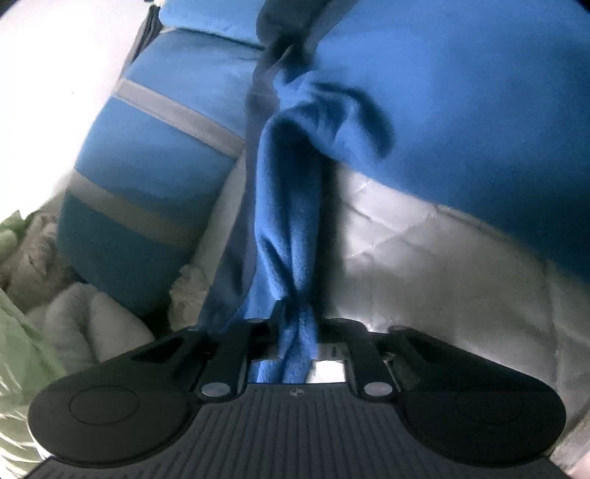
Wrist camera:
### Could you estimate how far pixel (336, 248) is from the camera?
roughly 183 mm

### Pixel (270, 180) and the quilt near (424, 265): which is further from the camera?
pixel (270, 180)

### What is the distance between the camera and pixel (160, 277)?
roughly 479 mm

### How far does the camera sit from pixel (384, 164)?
roughly 151 mm

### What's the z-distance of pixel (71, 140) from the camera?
roughly 616 mm

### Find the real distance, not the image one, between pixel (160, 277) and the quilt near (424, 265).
roughly 482 mm

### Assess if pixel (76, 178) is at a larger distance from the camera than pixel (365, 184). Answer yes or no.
yes

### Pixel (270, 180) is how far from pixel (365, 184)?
roughly 62 mm

